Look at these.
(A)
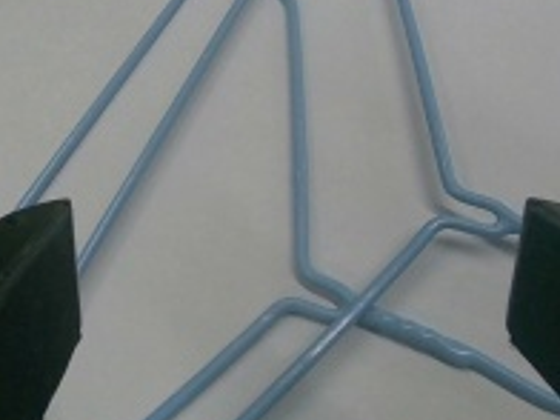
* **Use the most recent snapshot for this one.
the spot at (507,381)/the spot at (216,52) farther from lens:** the spot at (216,52)
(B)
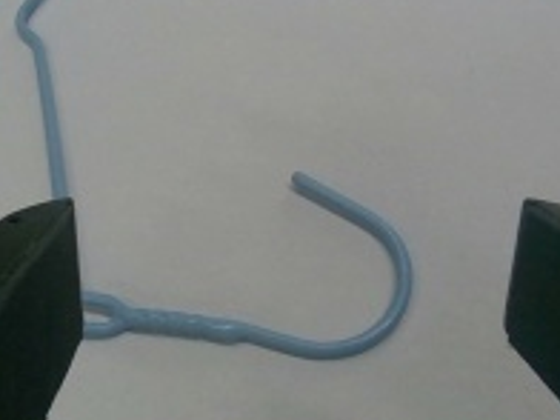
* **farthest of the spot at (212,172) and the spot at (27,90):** the spot at (27,90)
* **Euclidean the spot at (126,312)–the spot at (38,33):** 14.6 centimetres
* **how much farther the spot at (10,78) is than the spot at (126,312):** 6.5 centimetres
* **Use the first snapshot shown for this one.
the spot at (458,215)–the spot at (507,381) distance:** 5.3 centimetres
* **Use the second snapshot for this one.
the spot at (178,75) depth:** 23.8 centimetres
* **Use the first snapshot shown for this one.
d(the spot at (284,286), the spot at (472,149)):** 8.0 centimetres
